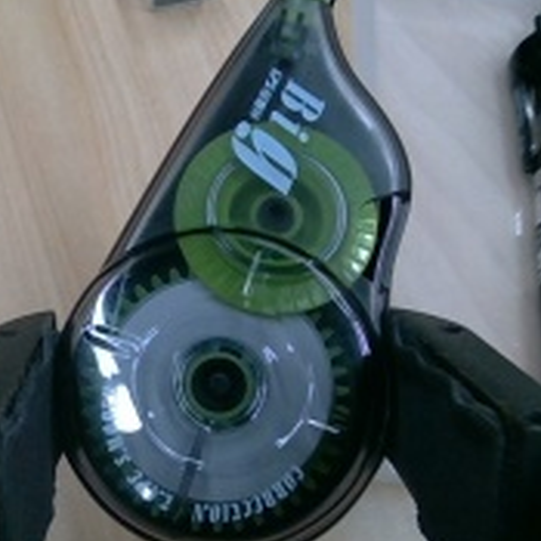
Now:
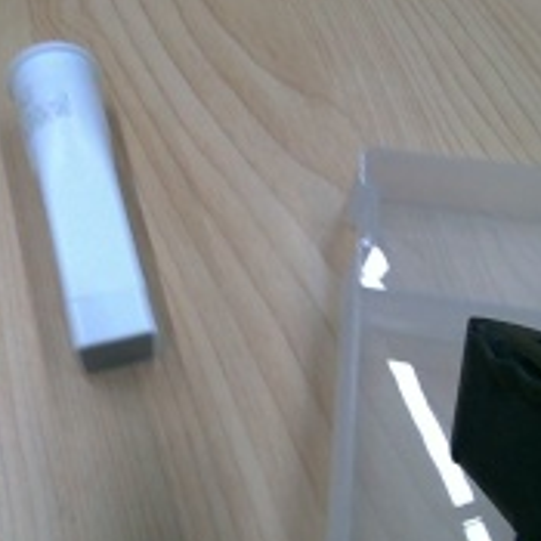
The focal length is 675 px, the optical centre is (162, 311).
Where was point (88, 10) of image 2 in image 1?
out of view
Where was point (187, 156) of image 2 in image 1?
out of view
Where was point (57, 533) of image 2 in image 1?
[142, 112]
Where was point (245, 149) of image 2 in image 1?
out of view
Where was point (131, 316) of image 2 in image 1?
out of view
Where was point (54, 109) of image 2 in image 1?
out of view
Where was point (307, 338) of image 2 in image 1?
out of view
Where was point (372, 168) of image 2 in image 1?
out of view
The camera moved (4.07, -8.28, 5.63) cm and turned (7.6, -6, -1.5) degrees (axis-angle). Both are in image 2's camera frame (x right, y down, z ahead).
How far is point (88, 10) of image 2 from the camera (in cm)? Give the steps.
Match in image 1: out of view, so can't triangulate
Depth by eye ≈ 22.5 cm
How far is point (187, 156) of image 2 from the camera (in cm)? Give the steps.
Match in image 1: out of view, so can't triangulate
Depth by eye ≈ 19.8 cm
